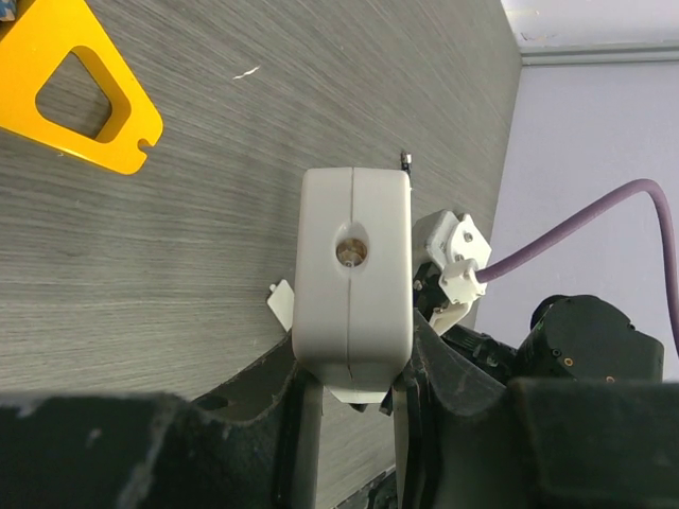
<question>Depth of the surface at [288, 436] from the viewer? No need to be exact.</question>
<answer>Roughly 71 mm</answer>
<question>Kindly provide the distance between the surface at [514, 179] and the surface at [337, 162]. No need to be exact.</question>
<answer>Roughly 605 mm</answer>
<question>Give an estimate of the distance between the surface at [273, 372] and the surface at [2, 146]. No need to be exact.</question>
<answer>Roughly 177 mm</answer>
